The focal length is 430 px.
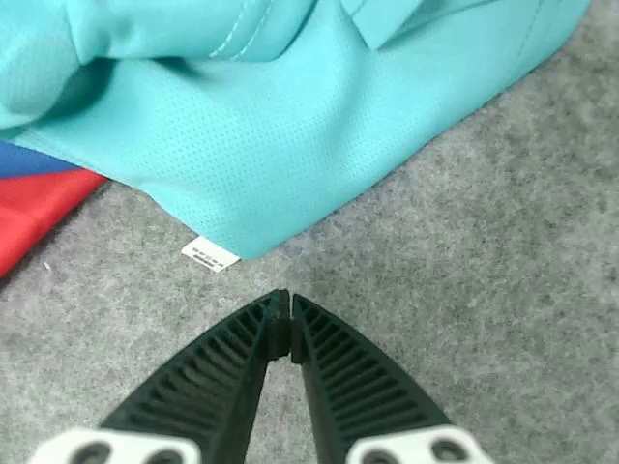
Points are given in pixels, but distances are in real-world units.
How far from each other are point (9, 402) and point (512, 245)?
0.17 meters

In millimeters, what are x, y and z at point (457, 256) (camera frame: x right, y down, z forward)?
(43, 7, 135)

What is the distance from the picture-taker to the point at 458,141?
13.8cm

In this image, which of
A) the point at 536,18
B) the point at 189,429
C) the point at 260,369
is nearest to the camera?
the point at 189,429

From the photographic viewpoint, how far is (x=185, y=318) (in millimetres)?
140

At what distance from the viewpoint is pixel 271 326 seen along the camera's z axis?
0.363 feet

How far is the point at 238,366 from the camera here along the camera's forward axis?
0.10 m

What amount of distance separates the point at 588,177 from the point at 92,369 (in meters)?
0.17

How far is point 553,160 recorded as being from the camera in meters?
0.14

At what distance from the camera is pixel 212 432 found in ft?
0.25

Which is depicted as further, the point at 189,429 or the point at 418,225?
the point at 418,225

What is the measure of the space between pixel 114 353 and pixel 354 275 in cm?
8.1

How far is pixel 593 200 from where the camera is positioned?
133mm

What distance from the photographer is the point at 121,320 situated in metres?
0.14

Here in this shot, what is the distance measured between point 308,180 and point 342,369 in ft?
0.17

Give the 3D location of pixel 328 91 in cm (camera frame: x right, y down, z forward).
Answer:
(0.2, -3.8, 11.7)

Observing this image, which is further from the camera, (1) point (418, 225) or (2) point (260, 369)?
(1) point (418, 225)

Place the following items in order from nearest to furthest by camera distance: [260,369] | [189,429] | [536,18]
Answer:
[189,429]
[260,369]
[536,18]

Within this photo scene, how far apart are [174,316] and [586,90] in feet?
0.49

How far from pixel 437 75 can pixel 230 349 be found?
93 mm

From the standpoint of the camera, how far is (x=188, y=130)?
0.11 m

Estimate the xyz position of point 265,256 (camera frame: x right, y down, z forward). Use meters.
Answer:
(-0.017, 0.008, 0.140)

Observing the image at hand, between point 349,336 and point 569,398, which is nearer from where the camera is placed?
point 349,336
